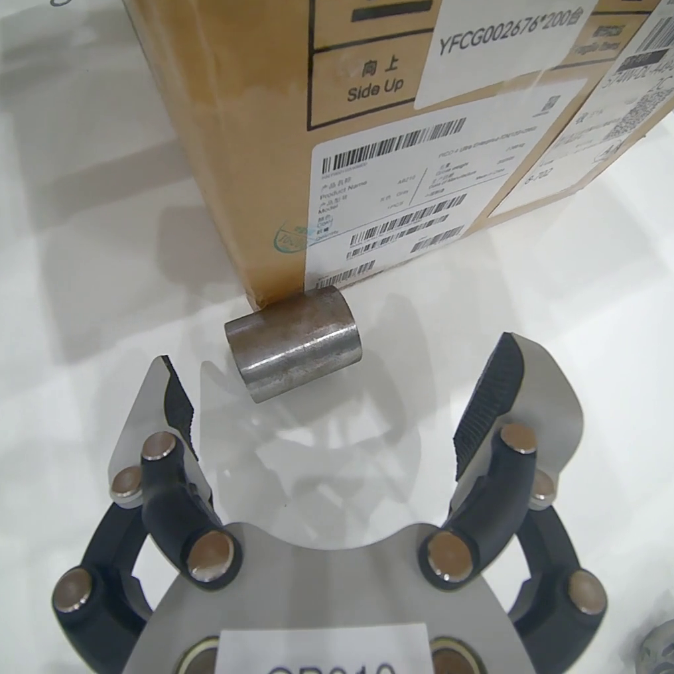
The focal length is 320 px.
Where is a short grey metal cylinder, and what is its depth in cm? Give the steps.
Location: (294, 352)
Edges: (235, 361), (351, 313)
Size in the image = sqrt((351 - 235)^2 + (361 - 313)^2) = 126 px
Physical size ≈ 5.2 cm
Depth = focal length * physical size / size in the image = 320 * 5.2 / 126 = 13.2 cm
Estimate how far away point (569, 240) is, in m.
0.208
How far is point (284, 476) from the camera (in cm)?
15.2
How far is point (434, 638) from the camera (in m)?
0.051
